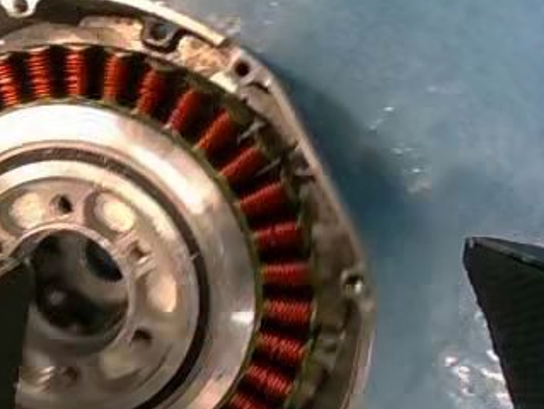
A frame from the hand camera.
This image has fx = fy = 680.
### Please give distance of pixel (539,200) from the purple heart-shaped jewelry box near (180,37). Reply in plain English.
I don't see any purple heart-shaped jewelry box in this image.

### Along the viewing direction, how far away is the motor housing near (306,261)? Reply in plain English.
The motor housing near (306,261) sits about 104 millimeters away.

### distance camera pixel (319,191)
Reply in plain English.
It's roughly 103 millimeters from the lens.

### how far away is pixel (16,104) from the camera in this shot
Reply in plain English.
That's 99 millimeters.

